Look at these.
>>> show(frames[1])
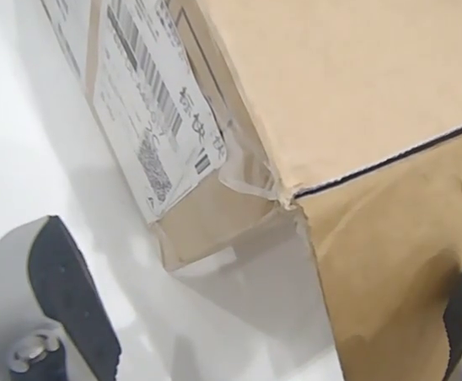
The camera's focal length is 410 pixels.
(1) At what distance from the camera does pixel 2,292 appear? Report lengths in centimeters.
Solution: 9.1 cm
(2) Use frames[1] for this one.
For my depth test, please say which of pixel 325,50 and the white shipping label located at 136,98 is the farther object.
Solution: The white shipping label located at 136,98
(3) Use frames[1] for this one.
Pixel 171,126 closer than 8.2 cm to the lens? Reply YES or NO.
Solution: NO
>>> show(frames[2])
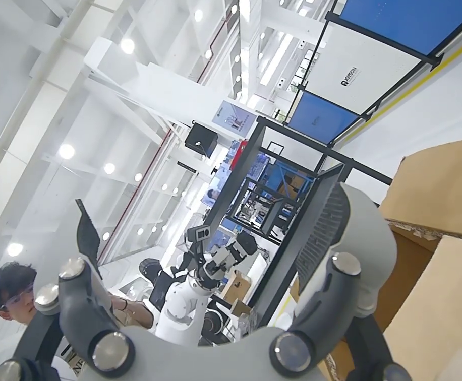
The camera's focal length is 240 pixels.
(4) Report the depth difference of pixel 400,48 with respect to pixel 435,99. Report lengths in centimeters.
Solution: 34.7 cm
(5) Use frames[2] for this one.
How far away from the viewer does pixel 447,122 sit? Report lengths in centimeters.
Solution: 169.0 cm
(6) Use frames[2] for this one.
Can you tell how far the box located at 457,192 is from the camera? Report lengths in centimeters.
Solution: 28.3 cm
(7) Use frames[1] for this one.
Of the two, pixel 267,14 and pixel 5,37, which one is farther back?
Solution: Pixel 5,37
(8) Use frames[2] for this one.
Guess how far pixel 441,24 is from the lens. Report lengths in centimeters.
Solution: 195.7 cm
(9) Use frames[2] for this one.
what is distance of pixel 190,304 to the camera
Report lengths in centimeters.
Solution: 59.3 cm
